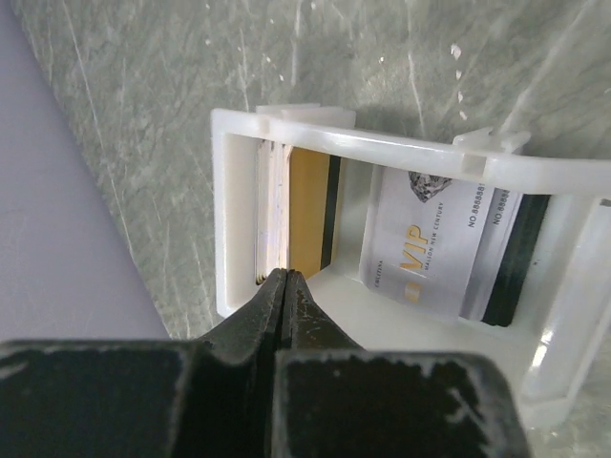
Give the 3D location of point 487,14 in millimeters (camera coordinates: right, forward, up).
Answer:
(84, 169, 99)

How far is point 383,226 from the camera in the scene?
0.687ft

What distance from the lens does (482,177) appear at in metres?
0.118

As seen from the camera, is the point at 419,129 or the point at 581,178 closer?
the point at 581,178

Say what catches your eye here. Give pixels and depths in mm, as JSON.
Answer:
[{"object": "white tray", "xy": [230, 200], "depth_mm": 192}, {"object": "orange-gold card", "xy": [307, 211], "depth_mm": 200}, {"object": "silver VIP card", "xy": [430, 248], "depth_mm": 197}]

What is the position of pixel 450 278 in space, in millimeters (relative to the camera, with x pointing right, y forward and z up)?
(76, 195, -24)

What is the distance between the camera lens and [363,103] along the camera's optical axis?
0.217 metres

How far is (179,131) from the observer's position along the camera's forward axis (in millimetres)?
324

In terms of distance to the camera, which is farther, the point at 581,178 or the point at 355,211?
the point at 355,211

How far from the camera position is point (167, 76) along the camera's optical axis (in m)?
0.313

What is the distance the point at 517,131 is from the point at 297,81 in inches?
5.23

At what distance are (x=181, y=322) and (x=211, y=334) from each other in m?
0.364

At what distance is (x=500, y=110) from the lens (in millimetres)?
177

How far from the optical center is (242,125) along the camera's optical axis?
170 mm

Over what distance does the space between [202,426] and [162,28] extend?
335 mm

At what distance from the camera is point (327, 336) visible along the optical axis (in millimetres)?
82

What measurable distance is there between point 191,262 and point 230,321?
297mm

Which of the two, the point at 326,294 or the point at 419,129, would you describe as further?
the point at 326,294
